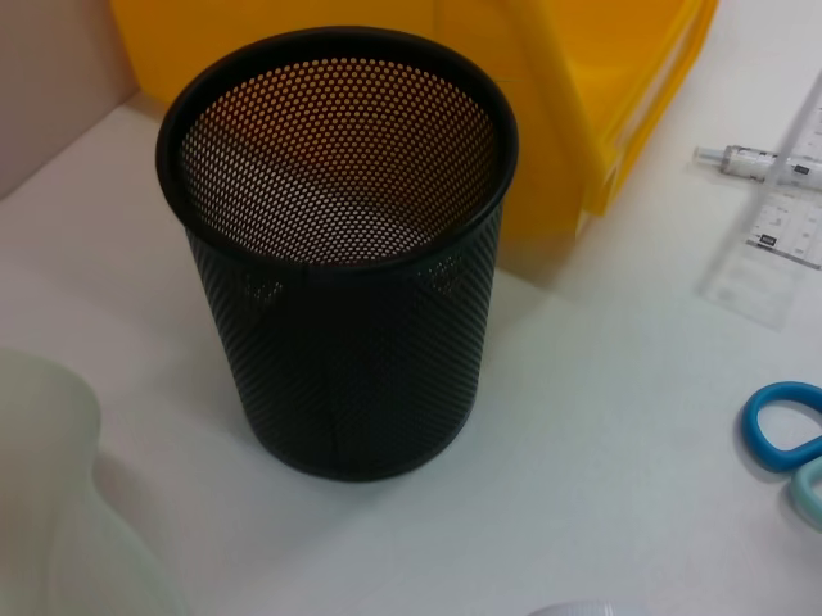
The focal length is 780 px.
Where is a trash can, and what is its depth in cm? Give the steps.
Location: (338, 161)
Endpoints: (282, 460), (358, 29)
Size in pixels = √((358 − 282)² + (460 − 29)²) = 438 px
Actual size ≈ 12.7 cm
Distance from the camera = focal length × actual size ÷ size in pixels = 780 × 12.7 ÷ 438 = 22.6 cm
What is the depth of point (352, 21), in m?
0.25
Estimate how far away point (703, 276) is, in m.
0.29
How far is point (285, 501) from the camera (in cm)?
23.8
